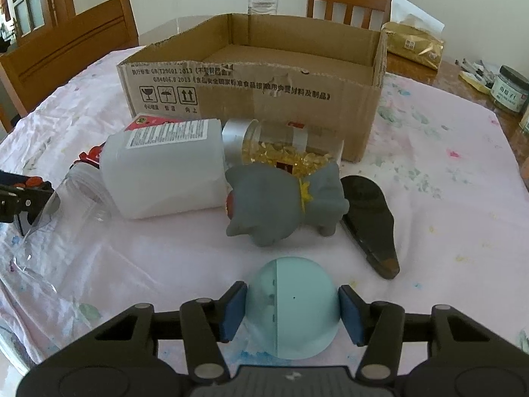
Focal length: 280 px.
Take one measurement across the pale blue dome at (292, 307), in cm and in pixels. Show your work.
True span ≈ 5.1 cm
Edge pixels: (285, 359), (300, 257)
Span in the image = √((300 - 285)² + (359 - 257)²) = 103 px
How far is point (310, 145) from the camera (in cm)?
20.3
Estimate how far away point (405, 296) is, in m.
0.17
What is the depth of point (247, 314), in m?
0.13
